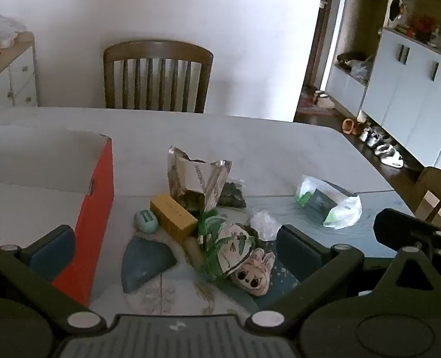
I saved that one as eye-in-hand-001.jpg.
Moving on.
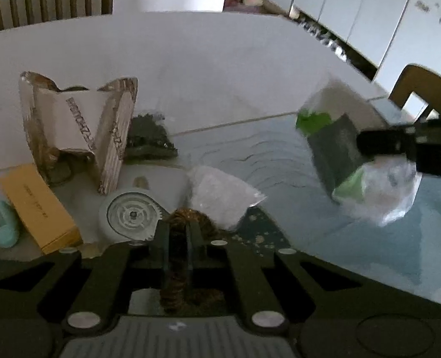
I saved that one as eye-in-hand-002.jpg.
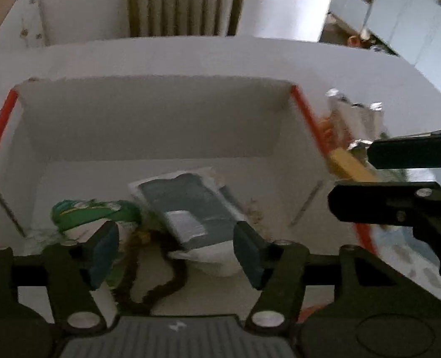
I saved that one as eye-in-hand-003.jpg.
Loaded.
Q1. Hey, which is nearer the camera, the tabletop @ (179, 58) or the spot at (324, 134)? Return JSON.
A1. {"estimate": "spot at (324, 134)"}

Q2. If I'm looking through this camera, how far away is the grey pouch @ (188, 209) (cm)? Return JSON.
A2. {"estimate_cm": 24.7}

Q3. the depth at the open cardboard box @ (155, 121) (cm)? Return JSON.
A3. {"estimate_cm": 30.2}

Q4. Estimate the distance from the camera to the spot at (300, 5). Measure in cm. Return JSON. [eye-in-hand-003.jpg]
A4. {"estimate_cm": 124.9}

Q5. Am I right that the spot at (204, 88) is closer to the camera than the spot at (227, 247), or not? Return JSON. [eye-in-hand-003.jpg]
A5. {"estimate": false}

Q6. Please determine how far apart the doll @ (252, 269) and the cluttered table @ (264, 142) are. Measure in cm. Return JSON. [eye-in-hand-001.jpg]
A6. {"estimate_cm": 36.7}

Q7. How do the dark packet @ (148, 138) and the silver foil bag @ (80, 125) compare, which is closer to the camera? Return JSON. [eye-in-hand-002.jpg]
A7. {"estimate": "silver foil bag"}

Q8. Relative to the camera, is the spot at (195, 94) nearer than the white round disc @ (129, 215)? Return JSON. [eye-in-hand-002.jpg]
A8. {"estimate": false}

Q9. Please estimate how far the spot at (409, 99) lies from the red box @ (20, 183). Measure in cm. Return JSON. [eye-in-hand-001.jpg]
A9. {"estimate_cm": 250.5}

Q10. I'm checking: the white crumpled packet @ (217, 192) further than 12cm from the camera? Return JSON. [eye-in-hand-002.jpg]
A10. {"estimate": true}

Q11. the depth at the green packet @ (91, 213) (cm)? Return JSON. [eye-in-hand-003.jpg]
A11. {"estimate_cm": 23.9}

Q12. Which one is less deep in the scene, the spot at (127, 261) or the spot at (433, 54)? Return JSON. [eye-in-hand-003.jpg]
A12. {"estimate": "spot at (127, 261)"}

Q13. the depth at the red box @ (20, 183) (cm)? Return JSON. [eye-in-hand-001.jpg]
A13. {"estimate_cm": 42.9}

